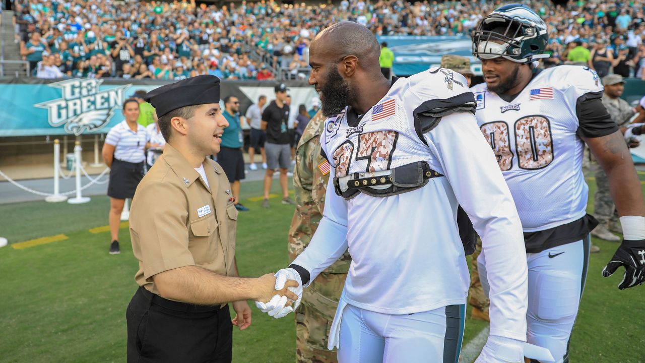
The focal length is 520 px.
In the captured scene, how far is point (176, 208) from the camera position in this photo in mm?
2322

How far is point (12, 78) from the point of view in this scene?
1169 centimetres

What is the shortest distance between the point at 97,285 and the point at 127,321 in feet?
11.6

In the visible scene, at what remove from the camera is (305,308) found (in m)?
3.35

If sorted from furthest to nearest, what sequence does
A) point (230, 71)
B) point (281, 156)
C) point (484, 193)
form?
point (230, 71) → point (281, 156) → point (484, 193)

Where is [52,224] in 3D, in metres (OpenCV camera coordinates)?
(-4.32, 0.68, 8.29)

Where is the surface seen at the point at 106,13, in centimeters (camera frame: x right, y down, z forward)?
(-921, -713, 2202)

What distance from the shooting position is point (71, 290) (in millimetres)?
5617

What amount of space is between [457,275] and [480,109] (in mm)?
1495

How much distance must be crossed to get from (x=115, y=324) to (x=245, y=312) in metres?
2.49

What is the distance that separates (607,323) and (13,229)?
26.3 ft

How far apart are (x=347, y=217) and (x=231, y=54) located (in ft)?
66.7

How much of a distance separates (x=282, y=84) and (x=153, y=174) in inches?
324

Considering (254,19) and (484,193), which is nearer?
(484,193)

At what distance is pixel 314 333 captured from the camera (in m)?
3.25

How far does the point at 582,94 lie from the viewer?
2857mm

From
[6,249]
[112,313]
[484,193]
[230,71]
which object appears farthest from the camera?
[230,71]

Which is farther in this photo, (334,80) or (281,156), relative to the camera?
(281,156)

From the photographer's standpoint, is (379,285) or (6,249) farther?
(6,249)

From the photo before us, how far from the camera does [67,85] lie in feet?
40.3

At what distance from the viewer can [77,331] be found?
15.3ft

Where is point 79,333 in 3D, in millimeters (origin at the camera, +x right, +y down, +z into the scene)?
(-2171, 1355, 4629)

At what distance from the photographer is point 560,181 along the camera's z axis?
2949mm
